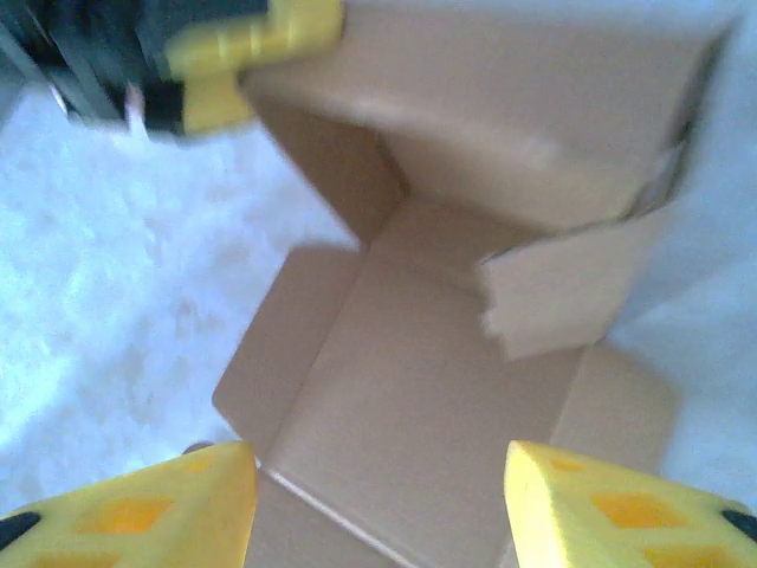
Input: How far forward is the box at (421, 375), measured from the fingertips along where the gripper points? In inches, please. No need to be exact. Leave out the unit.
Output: 6
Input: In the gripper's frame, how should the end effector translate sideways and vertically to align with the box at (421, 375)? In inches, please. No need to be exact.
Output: right: 1, then down: 4
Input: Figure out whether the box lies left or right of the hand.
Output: right
